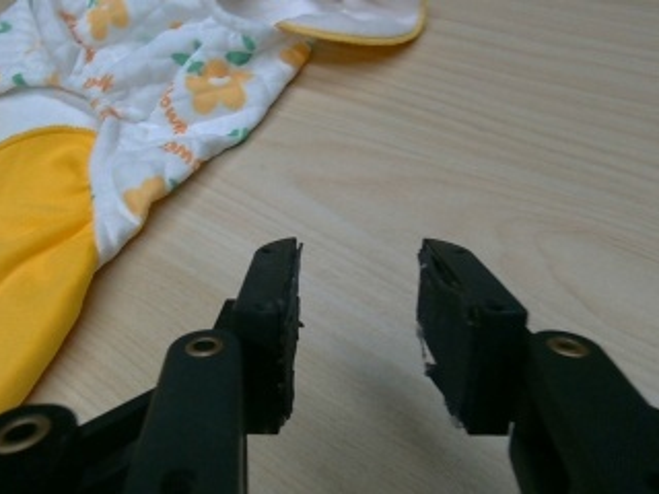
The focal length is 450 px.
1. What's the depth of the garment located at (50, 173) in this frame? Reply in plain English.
It's roughly 19.5 centimetres from the lens.
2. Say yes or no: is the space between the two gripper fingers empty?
Yes, nothing is held there.
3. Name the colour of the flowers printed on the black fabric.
The flowered fabric is white; its flowers are orange-yellow.
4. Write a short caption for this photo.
An open black gripper hovers over a light wood-grain surface beside a floral and yellow cloth item.
